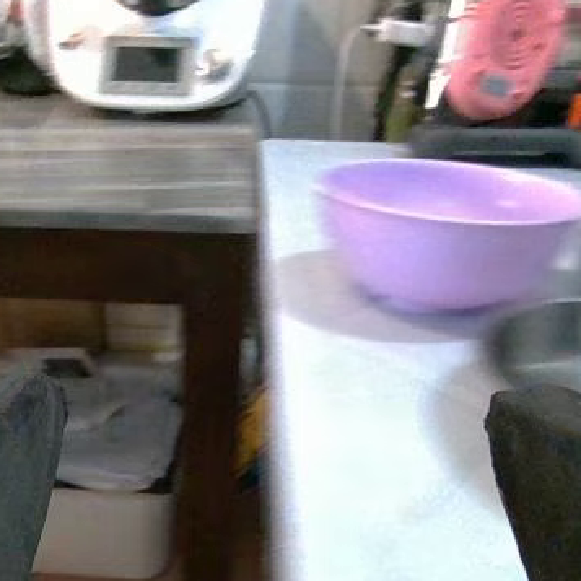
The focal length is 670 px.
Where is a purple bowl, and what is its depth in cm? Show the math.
Location: (433, 236)
Edges: (327, 235), (567, 235)
Size in pixels = 567 − 327 = 240 px
True size ≈ 12.0 cm
Depth = focal length × true size / size in pixels = 670 × 12.0 / 240 = 33.5 cm
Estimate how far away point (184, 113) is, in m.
0.913
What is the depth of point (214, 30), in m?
0.859
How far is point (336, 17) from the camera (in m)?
1.086
